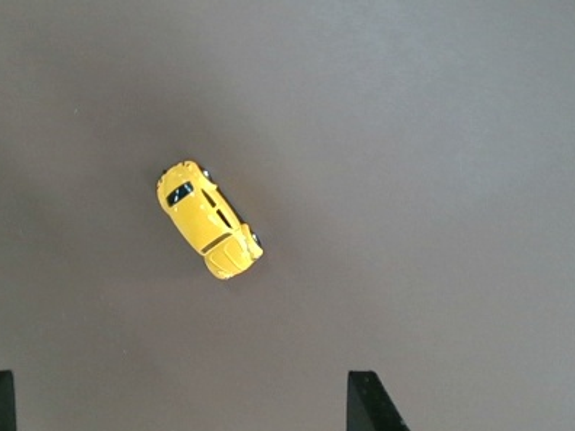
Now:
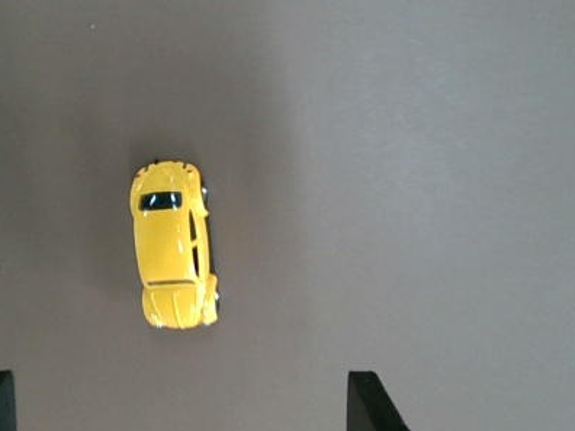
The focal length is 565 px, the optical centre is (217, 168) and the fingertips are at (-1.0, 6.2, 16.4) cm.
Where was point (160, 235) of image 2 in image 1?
[192, 216]
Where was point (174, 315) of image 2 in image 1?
[233, 264]
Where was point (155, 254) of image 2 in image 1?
[196, 230]
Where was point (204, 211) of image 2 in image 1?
[212, 185]
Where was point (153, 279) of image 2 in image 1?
[203, 246]
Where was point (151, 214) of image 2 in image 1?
[178, 206]
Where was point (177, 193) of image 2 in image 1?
[188, 183]
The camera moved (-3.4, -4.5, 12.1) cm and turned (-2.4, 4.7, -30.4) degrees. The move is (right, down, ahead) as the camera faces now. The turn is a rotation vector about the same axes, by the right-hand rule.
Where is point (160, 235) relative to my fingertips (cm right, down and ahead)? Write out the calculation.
Same point in image 1: (192, 216)
Lens distortion: small
Corrected for the turn = (192, 216) rotated by (2.4, -4.7, 30.4) degrees = (133, 162)
Parallax in y = 162 − 235 = -73 px
Pixels from centre = 162 − 168 = -6 px
Depth = (focal length × move down − pixels from centre × move ahead) / parallax = (565 × (-4.5) − (-6) × 12.1) / (-73) = (-2542.5 − (-72.6)) / (-73) = -2469.9 / (-73) = 33.8 cm
Right of the camera = (x − centre x) × depth / focal length = (160 − 217) × 33.8 / 565 = -3.4 cm
Down from the camera = (y − centre y) × depth / focal length = (235 − 168) × 33.8 / 565 = 4.0 cm
From the fingertips = (right, down, depth) − fingertips = (-3.4, 4.0, 33.8) − (-1.0, 6.2, 16.4) = (-2.4, -2.2, 17.4) cm
Between the fingers? no
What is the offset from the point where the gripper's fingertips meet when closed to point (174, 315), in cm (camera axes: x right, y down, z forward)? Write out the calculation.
Same point in image 1: (233, 264)
Lens distortion: small
Corrected for the turn = (233, 264) rotated by (2.4, -4.7, 30.4) degrees = (144, 224)
Parallax in y = 224 − 315 = -91 px
Pixels from centre = 224 − 168 = 56 px
Depth = (focal length × move down − pixels from centre × move ahead) / parallax = (565 × (-4.5) − 56 × 12.1) / (-91) = (-2542.5 − 677.6) / (-91) = -3220.1 / (-91) = 35.4 cm
Right of the camera = (x − centre x) × depth / focal length = (174 − 217) × 35.4 / 565 = -2.7 cm
Down from the camera = (y − centre y) × depth / focal length = (315 − 168) × 35.4 / 565 = 9.2 cm
From the fingertips = (right, down, depth) − fingertips = (-2.7, 9.2, 35.4) − (-1.0, 6.2, 16.4) = (-1.7, 3.0, 19.0) cm
Between the fingers? no
